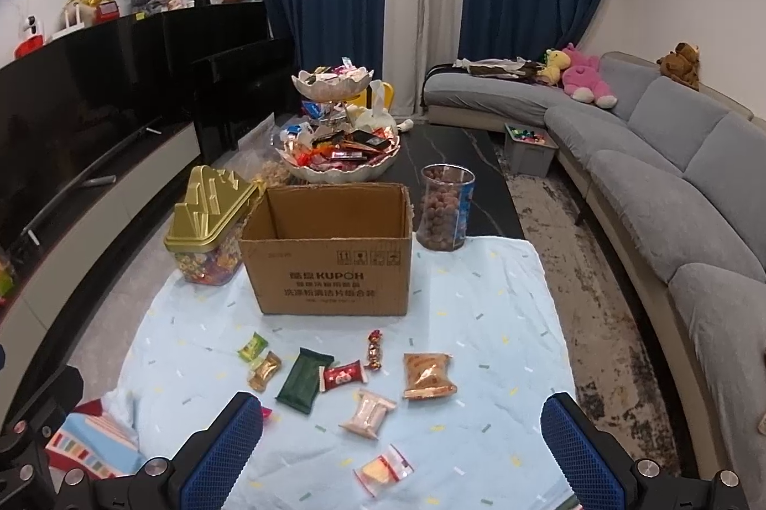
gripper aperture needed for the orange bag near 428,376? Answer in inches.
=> 2.2 in
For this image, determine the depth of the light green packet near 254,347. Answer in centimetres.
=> 46.3 cm
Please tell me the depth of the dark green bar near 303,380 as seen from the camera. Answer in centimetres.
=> 43.4 cm
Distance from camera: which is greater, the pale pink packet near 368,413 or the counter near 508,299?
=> the counter
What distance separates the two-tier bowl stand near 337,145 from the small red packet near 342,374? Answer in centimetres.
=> 55.4 cm
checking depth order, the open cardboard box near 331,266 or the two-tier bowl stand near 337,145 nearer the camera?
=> the open cardboard box
